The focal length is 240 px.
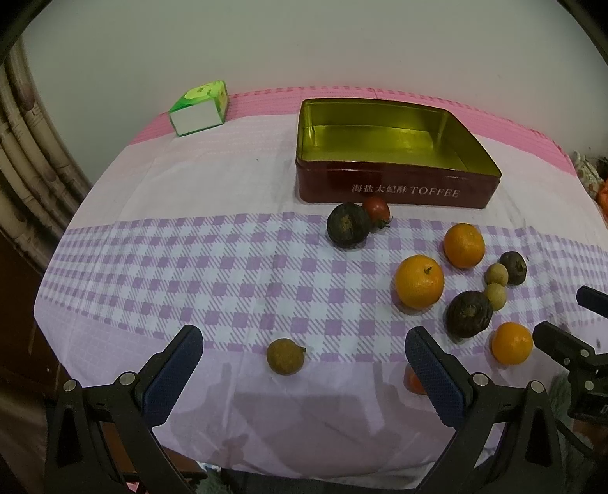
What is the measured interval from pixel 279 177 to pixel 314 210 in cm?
7.0

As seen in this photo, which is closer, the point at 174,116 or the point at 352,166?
the point at 352,166

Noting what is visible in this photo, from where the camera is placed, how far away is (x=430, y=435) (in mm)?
115

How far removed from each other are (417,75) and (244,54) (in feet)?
1.298

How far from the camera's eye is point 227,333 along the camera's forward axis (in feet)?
0.575

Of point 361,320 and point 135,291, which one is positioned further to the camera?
point 135,291

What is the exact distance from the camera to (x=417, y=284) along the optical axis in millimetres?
156

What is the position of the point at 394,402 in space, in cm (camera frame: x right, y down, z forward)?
(6.5, 11.0, 13.5)

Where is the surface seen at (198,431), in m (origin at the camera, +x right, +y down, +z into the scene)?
(-0.080, 0.139, 0.128)

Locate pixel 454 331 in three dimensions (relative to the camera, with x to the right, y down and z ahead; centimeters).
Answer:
(11.6, 6.4, 15.0)

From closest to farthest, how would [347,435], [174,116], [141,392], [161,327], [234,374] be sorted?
[141,392] → [347,435] → [234,374] → [161,327] → [174,116]

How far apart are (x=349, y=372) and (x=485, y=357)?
0.120 metres

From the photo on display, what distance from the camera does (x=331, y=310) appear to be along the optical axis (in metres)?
0.181

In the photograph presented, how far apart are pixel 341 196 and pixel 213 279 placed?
0.481 ft

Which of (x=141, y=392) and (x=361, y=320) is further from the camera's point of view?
(x=361, y=320)

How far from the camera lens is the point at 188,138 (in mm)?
375

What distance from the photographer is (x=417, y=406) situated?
131 mm

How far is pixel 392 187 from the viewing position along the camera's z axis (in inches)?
8.76

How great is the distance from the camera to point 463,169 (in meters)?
0.273

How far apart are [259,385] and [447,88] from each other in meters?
0.660

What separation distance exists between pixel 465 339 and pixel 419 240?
10.2 cm

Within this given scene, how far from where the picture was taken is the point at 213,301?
192 millimetres

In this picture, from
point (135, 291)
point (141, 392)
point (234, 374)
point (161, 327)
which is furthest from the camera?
point (135, 291)
